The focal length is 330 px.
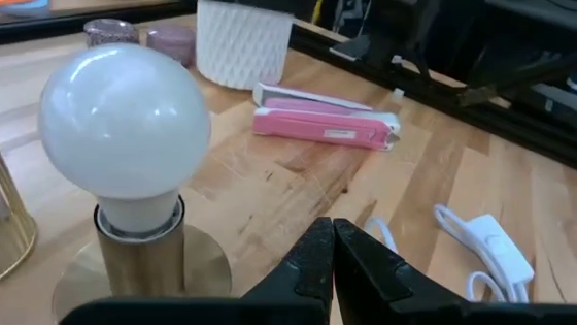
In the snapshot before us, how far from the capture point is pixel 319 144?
0.38 metres

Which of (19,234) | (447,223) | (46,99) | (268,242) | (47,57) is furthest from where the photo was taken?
(47,57)

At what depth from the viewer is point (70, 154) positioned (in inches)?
4.23

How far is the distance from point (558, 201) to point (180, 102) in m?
0.46

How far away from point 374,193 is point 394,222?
38mm

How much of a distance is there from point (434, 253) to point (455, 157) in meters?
0.18

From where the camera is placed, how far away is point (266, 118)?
0.36m

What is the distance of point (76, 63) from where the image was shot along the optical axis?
0.11 meters

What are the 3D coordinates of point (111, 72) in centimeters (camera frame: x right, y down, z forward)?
(-5.8, -2.9, 11.1)

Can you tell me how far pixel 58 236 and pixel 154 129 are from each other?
0.554 feet

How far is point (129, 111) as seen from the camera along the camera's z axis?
4.27 inches

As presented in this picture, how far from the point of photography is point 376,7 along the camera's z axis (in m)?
0.17

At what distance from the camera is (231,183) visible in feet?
0.99

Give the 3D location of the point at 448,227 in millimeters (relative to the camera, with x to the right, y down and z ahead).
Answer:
(151, 61, 310)

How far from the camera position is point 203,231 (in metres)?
0.23

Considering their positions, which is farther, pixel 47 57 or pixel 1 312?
pixel 47 57

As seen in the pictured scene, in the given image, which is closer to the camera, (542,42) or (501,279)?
(501,279)

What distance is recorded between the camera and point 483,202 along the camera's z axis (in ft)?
1.17

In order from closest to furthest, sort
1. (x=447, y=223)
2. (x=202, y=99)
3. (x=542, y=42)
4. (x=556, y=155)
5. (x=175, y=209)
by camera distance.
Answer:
(x=202, y=99), (x=175, y=209), (x=447, y=223), (x=556, y=155), (x=542, y=42)

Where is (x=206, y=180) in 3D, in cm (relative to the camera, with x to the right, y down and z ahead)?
(-7.3, 1.6, 29.6)

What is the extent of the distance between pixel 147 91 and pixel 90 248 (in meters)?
0.16

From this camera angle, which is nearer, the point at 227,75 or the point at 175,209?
the point at 175,209

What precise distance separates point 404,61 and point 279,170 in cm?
41.4
